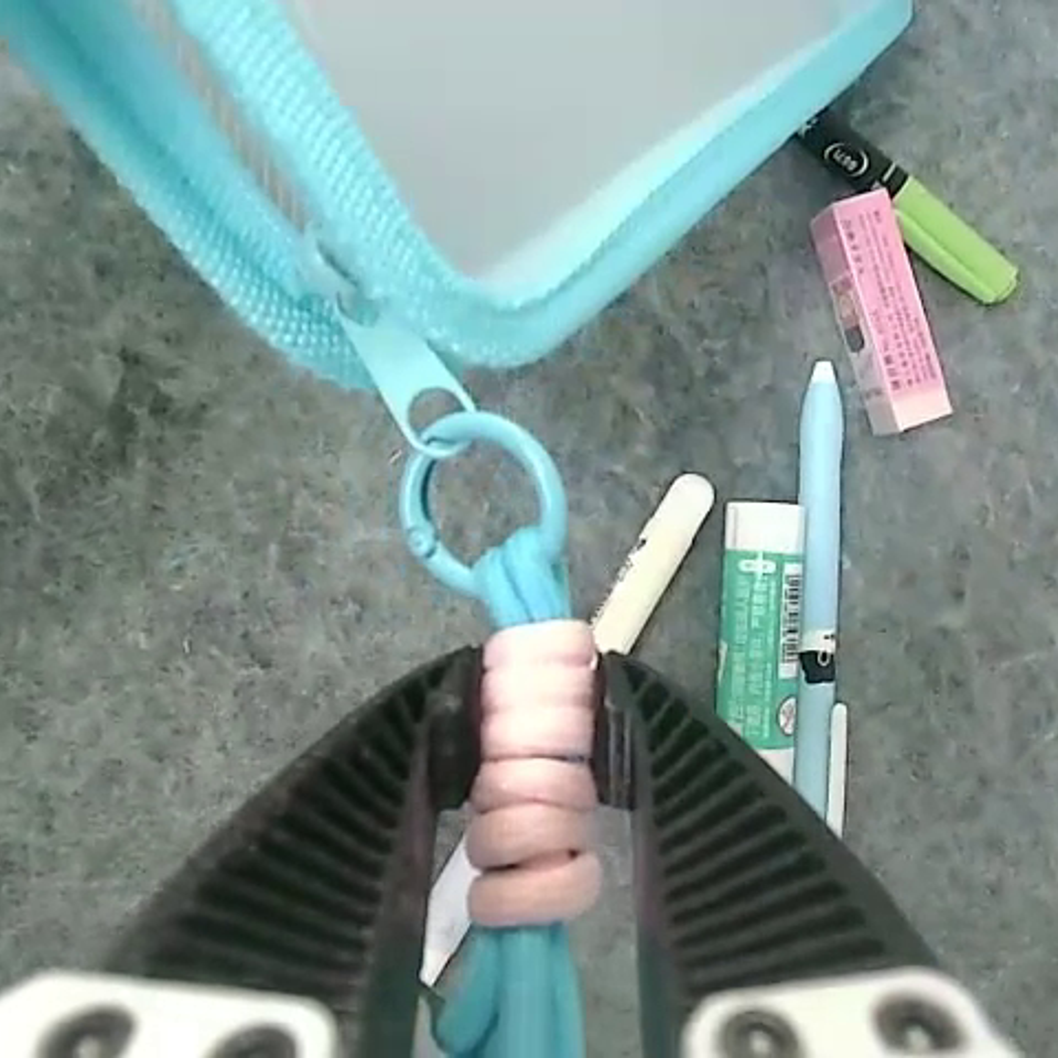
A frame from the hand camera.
Prompt: If a sheet slid horizontally across the camera's lens and covered the pink eraser at x=858, y=241 before the white stick at x=653, y=563, which side did it come in from, left or right? Answer in JSON.
Response: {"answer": "right"}

Prompt: Suppose this photo were printed on window glass so it reads correctly from indoors. Seen from indoors, is the white stick at x=653, y=563 to the left or right of the green-capped marker at x=951, y=247? Answer in JSON.
Response: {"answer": "left"}

Prompt: Suppose another picture is butted against this photo's right edge. Is the green-capped marker at x=951, y=247 nearer that shared border than the opposite edge? Answer in JSON.
Response: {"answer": "yes"}

Prompt: If the picture were flipped upside down, would the white stick at x=653, y=563 be below the green-capped marker at x=951, y=247? Answer in JSON.
Response: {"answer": "no"}

